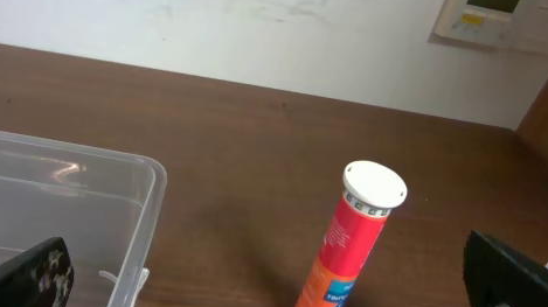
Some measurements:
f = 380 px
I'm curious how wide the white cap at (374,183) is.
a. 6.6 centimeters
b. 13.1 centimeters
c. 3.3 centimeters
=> c
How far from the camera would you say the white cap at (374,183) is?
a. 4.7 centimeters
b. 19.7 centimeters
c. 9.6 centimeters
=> b
